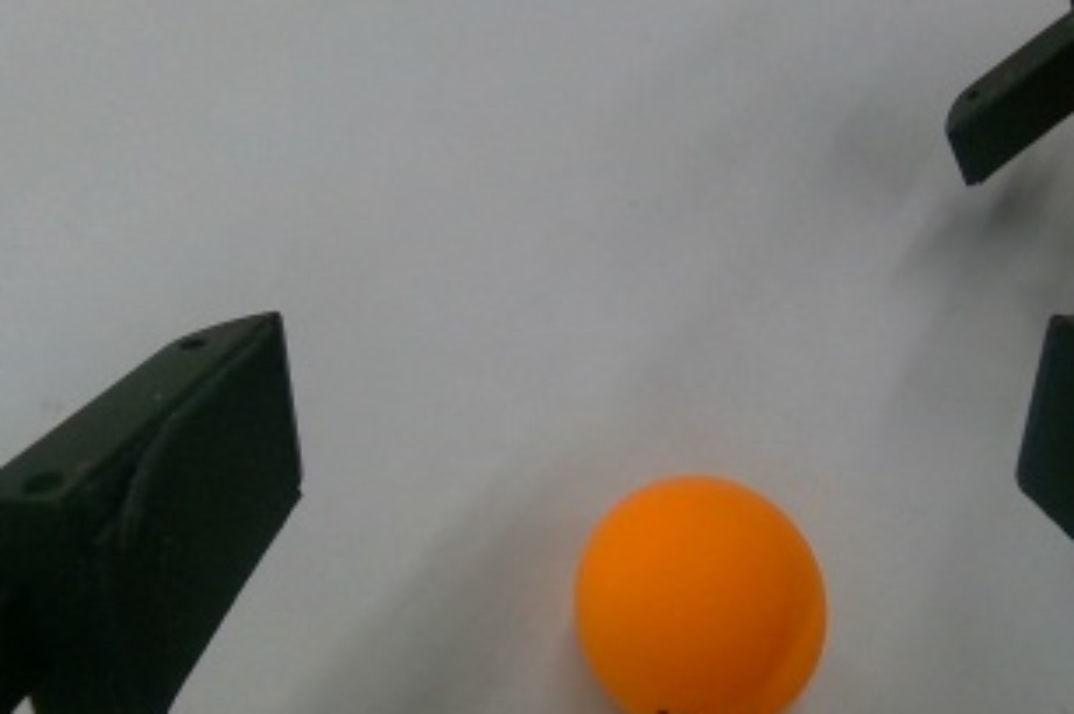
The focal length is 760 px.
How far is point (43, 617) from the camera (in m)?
0.06
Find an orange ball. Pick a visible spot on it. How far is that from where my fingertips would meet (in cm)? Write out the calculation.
Where the fingertips would meet: at (645, 346), depth ≈ 11.2 cm
Orange ball: at (697, 607), depth ≈ 10.7 cm
Ahead = object depth − fingertip depth = 10.7 − 11.2 = -0.5 cm
Right of the fingertips ≈ 0.7 cm
Down from the fingertips ≈ 3.7 cm
Straight-line distance = √(ahead² + right² + down²) = √((-0.5)² + 0.7² + 3.7²) = 3.8 cm
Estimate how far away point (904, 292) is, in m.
0.20
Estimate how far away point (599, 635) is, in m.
0.11
